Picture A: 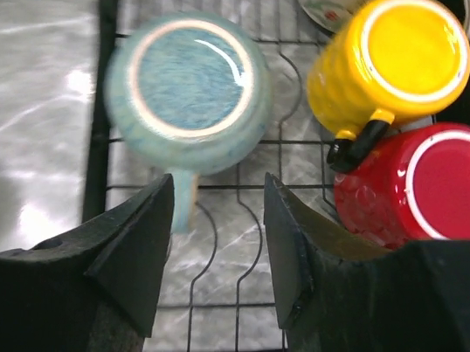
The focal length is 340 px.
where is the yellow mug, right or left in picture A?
right
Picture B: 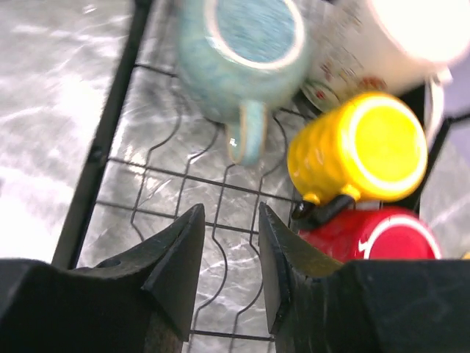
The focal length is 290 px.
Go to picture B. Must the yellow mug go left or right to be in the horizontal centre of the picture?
left
